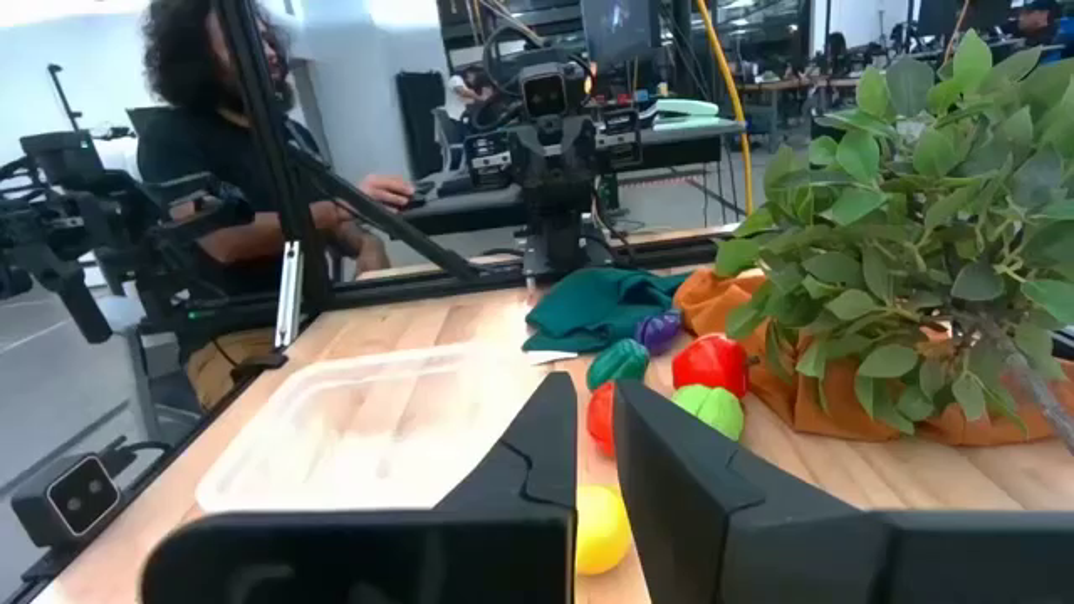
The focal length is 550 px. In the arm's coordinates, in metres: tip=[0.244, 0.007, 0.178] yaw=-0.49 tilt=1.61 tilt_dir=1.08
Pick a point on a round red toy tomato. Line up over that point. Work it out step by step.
Round red toy tomato: pixel (710, 363)
Going straight down, the gripper lands: below the image
Gap right in the image ≈ 0.105 m
Gap up in the image ≈ 0.273 m
Image right, in the arm's axes = (cos(yaw), sin(yaw)) = (cos(-0.49), sin(-0.49)) = (0.882, -0.471)
Image up, in the arm's axes = (-sin(yaw), cos(yaw)) = (0.471, 0.882)
Move = gap right × image right + gap up × image up = 0.105 × (0.882, -0.471) + 0.273 × (0.471, 0.882) = (0.221, 0.191) m
New position = tip + move = (0.244, 0.007) + (0.221, 0.191) = (0.465, 0.198) m
Distance to move = √(0.221² + 0.191²) = 0.292 m
Lined up before moving (within 0.02 m)? 0.292 ≥ 0.02, so no
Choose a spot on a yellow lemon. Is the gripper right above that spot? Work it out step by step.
Yellow lemon: pixel (601, 544)
Going straight down, the gripper lands: below the image
Gap right in the image ≈ 0.006 m
Gap up in the image ≈ 0.130 m
Image right, in the arm's axes = (cos(yaw), sin(yaw)) = (cos(-0.49), sin(-0.49)) = (0.882, -0.471)
Image up, in the arm's axes = (-sin(yaw), cos(yaw)) = (0.471, 0.882)
Move = gap right × image right + gap up × image up = 0.006 × (0.882, -0.471) + 0.130 × (0.471, 0.882) = (0.067, 0.112) m
New position = tip + move = (0.244, 0.007) + (0.067, 0.112) = (0.311, 0.119) m
Distance to move = √(0.067² + 0.112²) = 0.131 m
Lined up (within 0.02 m)? 0.131 ≥ 0.02, so no
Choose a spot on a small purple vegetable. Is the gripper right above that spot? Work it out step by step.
Small purple vegetable: pixel (658, 328)
Going straight down, the gripper lands: below the image
Gap right in the image ≈ 0.091 m
Gap up in the image ≈ 0.385 m
Image right, in the arm's axes = (cos(yaw), sin(yaw)) = (cos(-0.49), sin(-0.49)) = (0.882, -0.471)
Image up, in the arm's axes = (-sin(yaw), cos(yaw)) = (0.471, 0.882)
Move = gap right × image right + gap up × image up = 0.091 × (0.882, -0.471) + 0.385 × (0.471, 0.882) = (0.262, 0.297) m
New position = tip + move = (0.244, 0.007) + (0.262, 0.297) = (0.506, 0.304) m
Distance to move = √(0.262² + 0.297²) = 0.396 m
Lined up (within 0.02 m)? 0.396 ≥ 0.02, so no
